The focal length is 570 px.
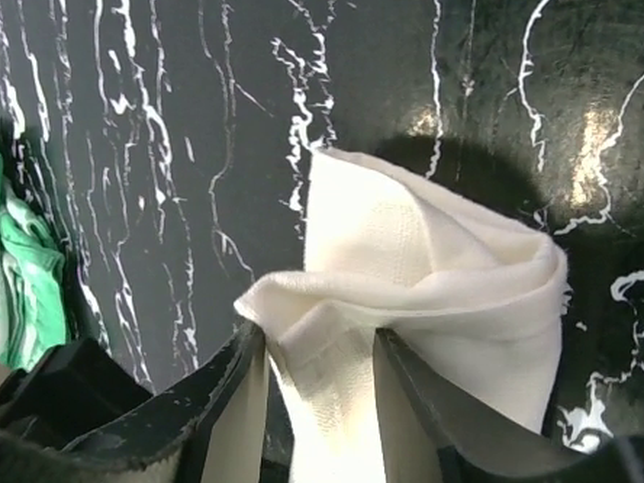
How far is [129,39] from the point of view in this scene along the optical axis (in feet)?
0.836

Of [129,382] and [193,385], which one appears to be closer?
[193,385]

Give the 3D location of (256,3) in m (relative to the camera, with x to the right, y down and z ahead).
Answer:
(-0.022, -0.078, 0.190)

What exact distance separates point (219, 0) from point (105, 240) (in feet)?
0.583

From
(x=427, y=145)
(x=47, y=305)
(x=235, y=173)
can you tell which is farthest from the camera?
(x=47, y=305)

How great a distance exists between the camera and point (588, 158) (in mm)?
124

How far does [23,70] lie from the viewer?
36.0 centimetres

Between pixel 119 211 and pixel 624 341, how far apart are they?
0.837 feet

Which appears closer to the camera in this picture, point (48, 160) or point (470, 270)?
point (470, 270)

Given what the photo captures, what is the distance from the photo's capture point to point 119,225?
311 millimetres

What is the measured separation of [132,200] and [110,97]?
0.051 meters

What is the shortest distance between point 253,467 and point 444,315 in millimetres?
56

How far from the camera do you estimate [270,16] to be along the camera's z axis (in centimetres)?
18.7

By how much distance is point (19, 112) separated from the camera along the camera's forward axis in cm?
38.4

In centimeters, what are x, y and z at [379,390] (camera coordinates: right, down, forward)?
(1.4, 3.8, 14.2)

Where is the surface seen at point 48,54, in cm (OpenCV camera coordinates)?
(-15.6, -10.6, 32.6)

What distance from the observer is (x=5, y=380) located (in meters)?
0.193

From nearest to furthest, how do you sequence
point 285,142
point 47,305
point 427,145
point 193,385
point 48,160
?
point 193,385 → point 427,145 → point 285,142 → point 48,160 → point 47,305

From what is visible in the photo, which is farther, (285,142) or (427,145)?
(285,142)

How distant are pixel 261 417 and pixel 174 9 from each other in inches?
6.51

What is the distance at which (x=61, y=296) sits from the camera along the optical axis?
1.278 feet

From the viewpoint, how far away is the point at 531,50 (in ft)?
0.420

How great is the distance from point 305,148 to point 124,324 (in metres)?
0.206
